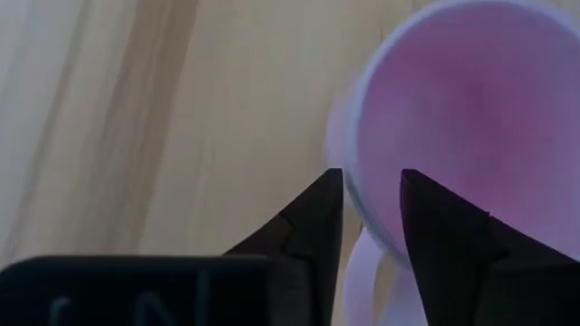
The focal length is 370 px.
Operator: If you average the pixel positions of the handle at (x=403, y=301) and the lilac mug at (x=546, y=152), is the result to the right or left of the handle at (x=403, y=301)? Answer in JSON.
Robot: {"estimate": "right"}
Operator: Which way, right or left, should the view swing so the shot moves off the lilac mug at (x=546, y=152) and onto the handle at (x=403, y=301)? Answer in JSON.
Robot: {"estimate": "left"}
